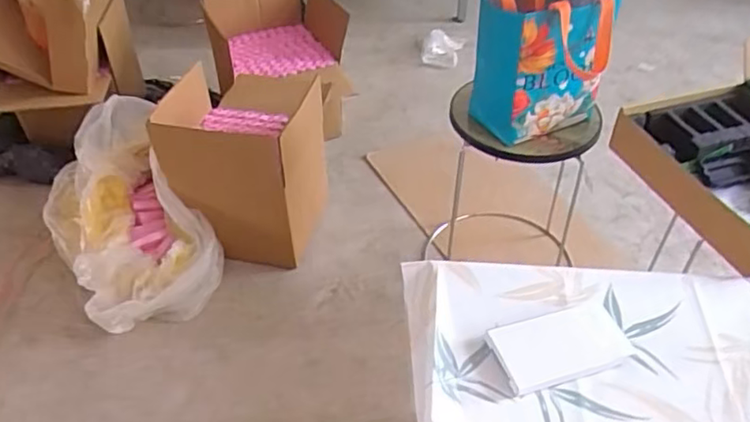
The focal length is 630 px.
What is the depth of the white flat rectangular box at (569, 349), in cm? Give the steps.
Edge pixels: (499, 364), (619, 327)
Actual size ~ 15.4 cm
Apparent size = sqrt((619 - 499)**2 + (364 - 327)**2) = 126 px
Depth = focal length * actual size / apparent size = 630 * 15.4 / 126 = 77.0 cm
